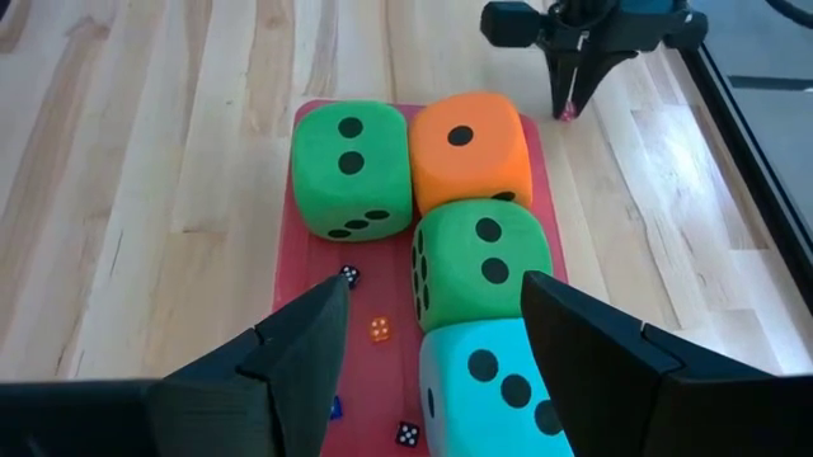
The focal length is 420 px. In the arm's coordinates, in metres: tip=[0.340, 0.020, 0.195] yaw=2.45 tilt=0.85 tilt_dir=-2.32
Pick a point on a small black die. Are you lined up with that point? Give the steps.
Small black die: at (408, 436)
Going straight down, the gripper lands at: (400, 390)
Gap right in the image ≈ 0.004 m
Gap up in the image ≈ -0.029 m
Image right, in the arm's axes = (cos(yaw), sin(yaw)) = (cos(2.45), sin(2.45)) = (-0.770, 0.638)
Image up, in the arm's axes = (-sin(yaw), cos(yaw)) = (-0.638, -0.770)
Move = gap right * image right + gap up * image up = 0.004 * (-0.770, 0.638) + (-0.029) * (-0.638, -0.770) = (0.015, 0.025) m
Goal = tip + move = (0.340, 0.020) + (0.015, 0.025) = (0.355, 0.045) m
Distance to move = sqrt(0.015^2 + 0.025^2) = 0.029 m
Lined up (within 0.02 m)? 0.029 >= 0.02, so no
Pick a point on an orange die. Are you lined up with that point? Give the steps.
Orange die: at (470, 160)
Going straight down, the gripper lands at: (400, 390)
Gap right in the image ≈ 0.039 m
Gap up in the image ≈ 0.131 m
Image right, in the arm's axes = (cos(yaw), sin(yaw)) = (cos(2.45), sin(2.45)) = (-0.770, 0.638)
Image up, in the arm's axes = (-sin(yaw), cos(yaw)) = (-0.638, -0.770)
Move = gap right * image right + gap up * image up = 0.039 * (-0.770, 0.638) + 0.131 * (-0.638, -0.770) = (-0.114, -0.076) m
Goal = tip + move = (0.340, 0.020) + (-0.114, -0.076) = (0.226, -0.056) m
Distance to move = sqrt((-0.114)^2 + (-0.076)^2) = 0.137 m
Lined up (within 0.02 m)? 0.137 >= 0.02, so no
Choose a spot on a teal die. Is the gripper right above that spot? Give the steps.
Teal die: at (489, 414)
Going straight down, the gripper lands at: (400, 390)
Gap right in the image ≈ 0.041 m
Gap up in the image ≈ -0.020 m
Image right, in the arm's axes = (cos(yaw), sin(yaw)) = (cos(2.45), sin(2.45)) = (-0.770, 0.638)
Image up, in the arm's axes = (-sin(yaw), cos(yaw)) = (-0.638, -0.770)
Move = gap right * image right + gap up * image up = 0.041 * (-0.770, 0.638) + (-0.020) * (-0.638, -0.770) = (-0.019, 0.042) m
Goal = tip + move = (0.340, 0.020) + (-0.019, 0.042) = (0.321, 0.062) m
Distance to move = sqrt((-0.019)^2 + 0.042^2) = 0.046 m
Lined up (within 0.02 m)? 0.046 >= 0.02, so no
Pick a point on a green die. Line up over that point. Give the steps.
Green die: at (351, 177)
Going straight down, the gripper lands at: (400, 390)
Gap right in the image ≈ -0.038 m
Gap up in the image ≈ 0.118 m
Image right, in the arm's axes = (cos(yaw), sin(yaw)) = (cos(2.45), sin(2.45)) = (-0.770, 0.638)
Image up, in the arm's axes = (-sin(yaw), cos(yaw)) = (-0.638, -0.770)
Move = gap right * image right + gap up * image up = -0.038 * (-0.770, 0.638) + 0.118 * (-0.638, -0.770) = (-0.046, -0.115) m
Goal = tip + move = (0.340, 0.020) + (-0.046, -0.115) = (0.294, -0.095) m
Distance to move = sqrt((-0.046)^2 + (-0.115)^2) = 0.124 m
Lined up before moving (within 0.02 m)? 0.124 >= 0.02, so no
